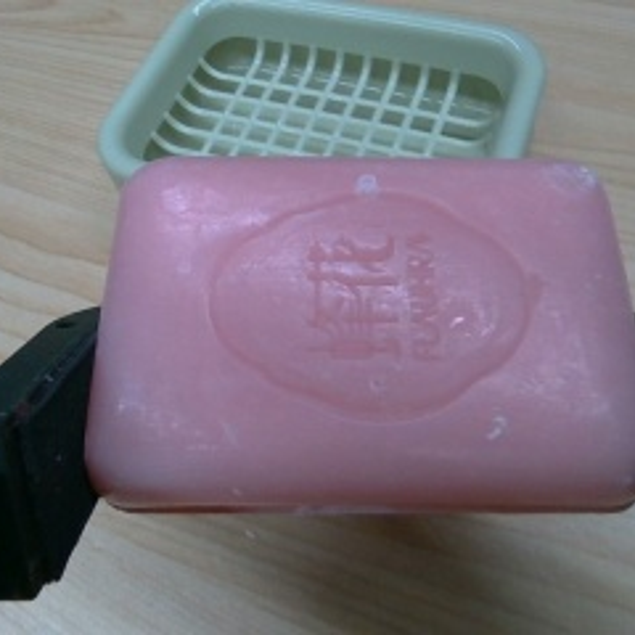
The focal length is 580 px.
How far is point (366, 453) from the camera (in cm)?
6.7
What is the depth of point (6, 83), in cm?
23.8
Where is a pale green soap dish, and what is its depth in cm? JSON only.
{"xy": [329, 80], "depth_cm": 19.9}
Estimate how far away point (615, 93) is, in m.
0.197
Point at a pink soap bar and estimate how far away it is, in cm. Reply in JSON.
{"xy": [374, 334], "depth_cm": 7.1}
